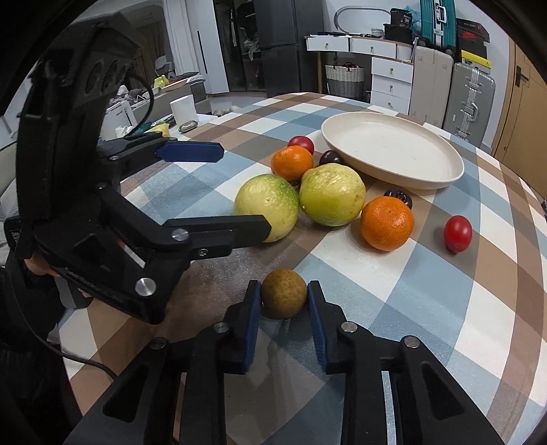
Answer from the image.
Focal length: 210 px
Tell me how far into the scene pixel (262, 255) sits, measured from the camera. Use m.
Around 0.157 meters

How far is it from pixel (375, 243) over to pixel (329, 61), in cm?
Around 229.8 centimeters

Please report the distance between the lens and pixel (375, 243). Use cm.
Around 13.6 centimeters

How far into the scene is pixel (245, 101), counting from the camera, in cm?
Around 212.9 centimeters

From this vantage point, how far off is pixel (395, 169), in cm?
Around 21.2 centimeters

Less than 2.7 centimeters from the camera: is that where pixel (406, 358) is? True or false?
False

